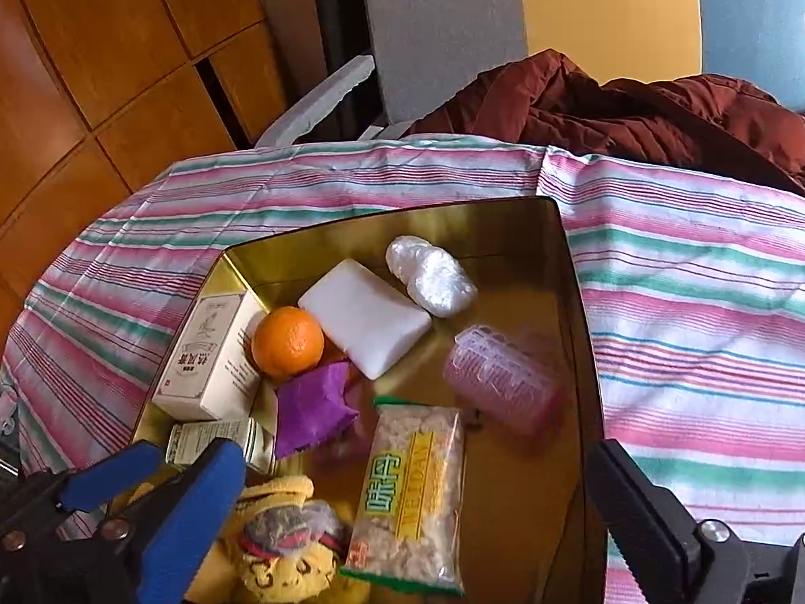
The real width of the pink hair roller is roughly 3.8 centimeters.
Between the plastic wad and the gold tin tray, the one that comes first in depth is the gold tin tray.
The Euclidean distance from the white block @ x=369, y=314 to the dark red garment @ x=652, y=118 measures 41.4 centimeters.
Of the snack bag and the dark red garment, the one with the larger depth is the dark red garment.
